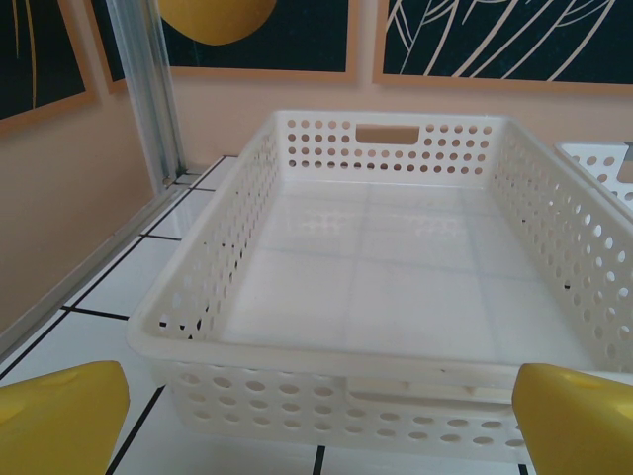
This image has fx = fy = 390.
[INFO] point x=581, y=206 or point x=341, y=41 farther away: point x=341, y=41
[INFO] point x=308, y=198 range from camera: 41.8cm
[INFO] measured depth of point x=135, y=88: 45.9cm
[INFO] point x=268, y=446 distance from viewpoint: 20.1cm
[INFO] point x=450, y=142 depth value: 41.7cm
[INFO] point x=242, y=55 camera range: 45.5cm
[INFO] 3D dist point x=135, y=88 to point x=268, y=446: 42.8cm
